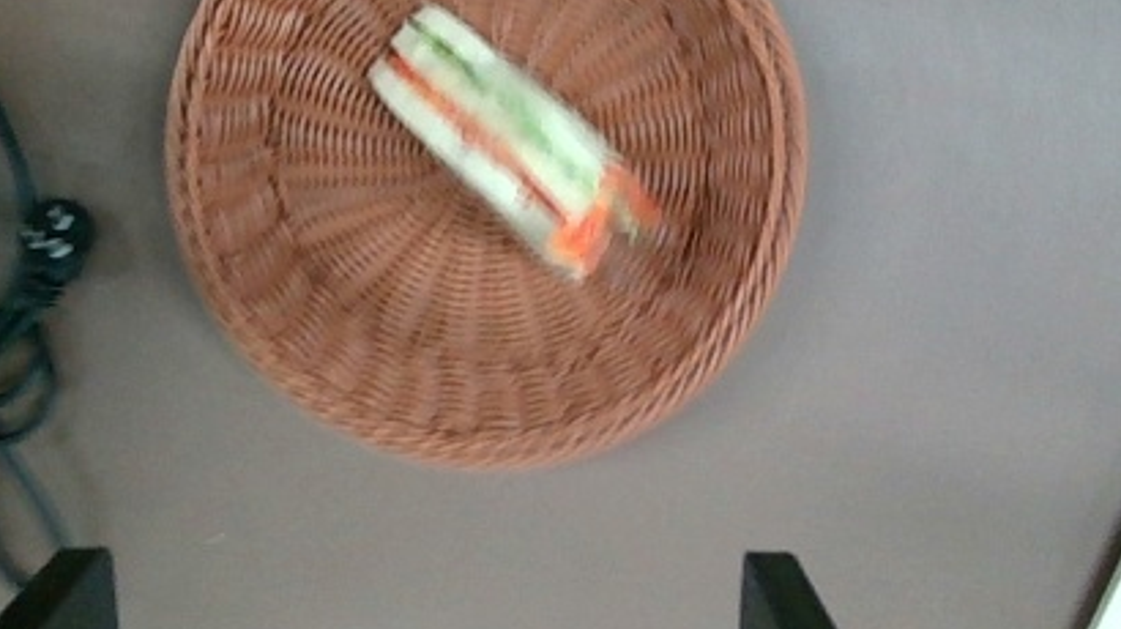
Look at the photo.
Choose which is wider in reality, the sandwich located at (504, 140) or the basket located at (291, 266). basket
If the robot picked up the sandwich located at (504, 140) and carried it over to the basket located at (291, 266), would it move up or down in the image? down
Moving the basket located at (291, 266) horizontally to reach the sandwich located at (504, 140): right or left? right
